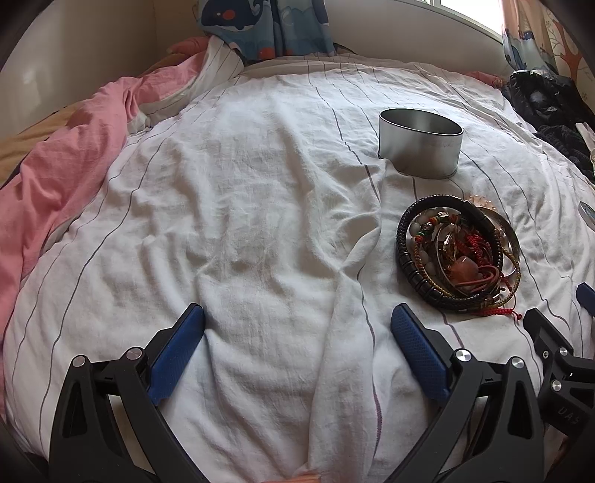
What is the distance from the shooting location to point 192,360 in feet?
0.29

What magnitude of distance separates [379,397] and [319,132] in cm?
25.5

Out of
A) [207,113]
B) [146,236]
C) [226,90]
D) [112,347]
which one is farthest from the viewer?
[226,90]

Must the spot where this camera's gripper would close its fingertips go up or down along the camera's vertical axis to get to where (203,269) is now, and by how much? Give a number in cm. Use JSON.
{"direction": "up", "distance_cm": 1.9}

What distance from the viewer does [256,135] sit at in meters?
0.23

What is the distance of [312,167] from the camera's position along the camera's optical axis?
0.583 ft

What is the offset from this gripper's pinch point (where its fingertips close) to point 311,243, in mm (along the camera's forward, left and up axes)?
(1, -9, 35)

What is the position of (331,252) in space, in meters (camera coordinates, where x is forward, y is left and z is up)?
(0.128, -0.020, -0.005)

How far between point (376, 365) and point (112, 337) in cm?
13.9

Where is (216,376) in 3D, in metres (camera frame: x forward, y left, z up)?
(0.083, 0.034, -0.058)

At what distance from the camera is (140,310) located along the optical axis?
0.353ft

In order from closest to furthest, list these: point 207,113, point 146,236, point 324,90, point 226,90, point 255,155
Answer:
1. point 146,236
2. point 255,155
3. point 207,113
4. point 324,90
5. point 226,90

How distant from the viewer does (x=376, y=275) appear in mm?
127

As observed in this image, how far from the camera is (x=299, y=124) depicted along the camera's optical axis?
0.826 feet

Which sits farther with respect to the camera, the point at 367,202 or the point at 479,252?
the point at 367,202

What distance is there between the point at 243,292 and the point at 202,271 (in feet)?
0.10

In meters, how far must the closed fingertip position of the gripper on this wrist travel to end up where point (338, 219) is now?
0.06

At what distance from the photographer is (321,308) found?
10.5cm

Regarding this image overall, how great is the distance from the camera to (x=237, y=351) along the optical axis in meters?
0.09

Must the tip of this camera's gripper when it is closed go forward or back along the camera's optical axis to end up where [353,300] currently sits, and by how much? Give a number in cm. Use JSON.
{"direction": "back", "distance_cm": 2.5}

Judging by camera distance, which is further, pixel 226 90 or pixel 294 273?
pixel 226 90

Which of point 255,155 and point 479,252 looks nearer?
point 479,252

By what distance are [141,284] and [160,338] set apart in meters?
0.06

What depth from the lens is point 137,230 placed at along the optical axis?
157 mm

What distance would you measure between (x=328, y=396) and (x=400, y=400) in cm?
3.0

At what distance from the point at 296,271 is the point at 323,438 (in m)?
0.08

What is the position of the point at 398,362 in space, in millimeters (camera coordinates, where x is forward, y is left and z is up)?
(83, -45, -52)
